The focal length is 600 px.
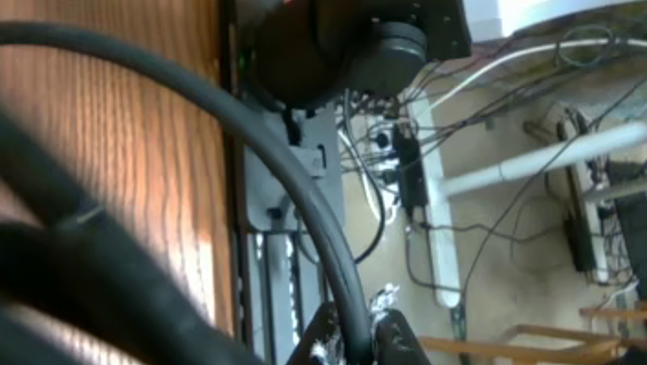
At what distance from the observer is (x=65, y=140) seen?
0.299 meters

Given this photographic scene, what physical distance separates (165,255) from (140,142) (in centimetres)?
6.1

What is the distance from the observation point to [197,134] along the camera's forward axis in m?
0.345

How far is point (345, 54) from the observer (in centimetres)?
26.5

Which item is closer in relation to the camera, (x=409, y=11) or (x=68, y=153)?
(x=409, y=11)

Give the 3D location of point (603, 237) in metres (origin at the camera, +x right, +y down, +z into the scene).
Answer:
(1.135, 0.224, 2.351)

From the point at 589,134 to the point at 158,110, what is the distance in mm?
1321

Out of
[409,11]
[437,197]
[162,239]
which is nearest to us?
[409,11]

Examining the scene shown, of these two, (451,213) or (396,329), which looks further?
(451,213)

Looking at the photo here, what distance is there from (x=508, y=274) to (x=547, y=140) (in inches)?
22.49

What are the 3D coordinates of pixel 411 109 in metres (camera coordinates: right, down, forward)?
(0.248, -0.206, 1.647)

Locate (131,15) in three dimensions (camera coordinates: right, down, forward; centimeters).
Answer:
(-10.7, -9.3, 33.4)

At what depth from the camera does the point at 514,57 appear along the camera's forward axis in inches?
51.38

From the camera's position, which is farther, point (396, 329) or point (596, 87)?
point (596, 87)

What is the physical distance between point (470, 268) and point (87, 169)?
1.626 metres

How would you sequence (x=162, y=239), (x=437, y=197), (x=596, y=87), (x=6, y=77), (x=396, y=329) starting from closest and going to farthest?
(x=396, y=329), (x=6, y=77), (x=162, y=239), (x=596, y=87), (x=437, y=197)

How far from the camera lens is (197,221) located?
1.097 feet

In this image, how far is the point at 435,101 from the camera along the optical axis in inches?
65.97

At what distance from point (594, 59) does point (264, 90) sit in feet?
3.430

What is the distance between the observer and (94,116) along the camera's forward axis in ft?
1.016

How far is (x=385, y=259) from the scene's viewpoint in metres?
1.601

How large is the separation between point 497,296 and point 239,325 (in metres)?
1.666

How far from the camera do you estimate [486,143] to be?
1.913 metres
